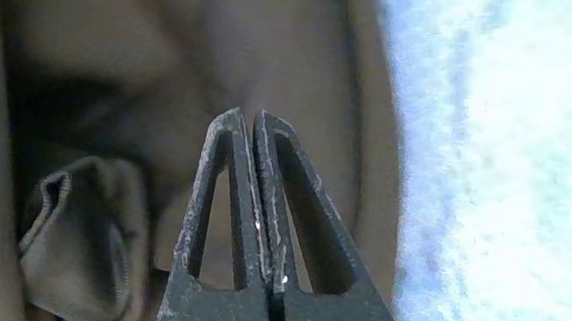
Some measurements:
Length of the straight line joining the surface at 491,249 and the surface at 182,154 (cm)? around 14.2 cm
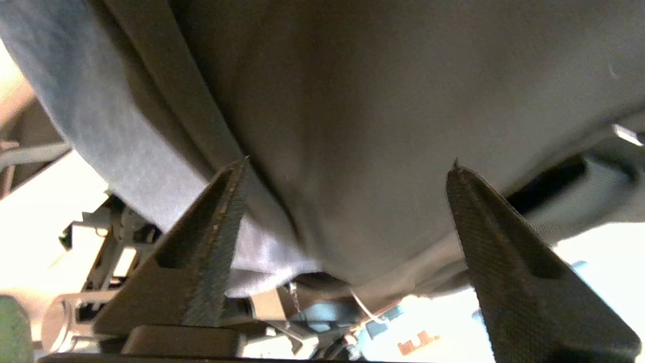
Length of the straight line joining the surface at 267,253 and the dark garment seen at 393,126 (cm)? around 9.8 cm
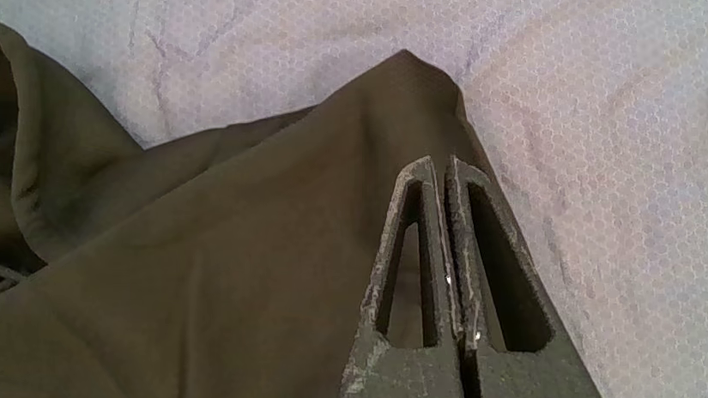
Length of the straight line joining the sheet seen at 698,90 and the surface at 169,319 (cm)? around 37.0 cm
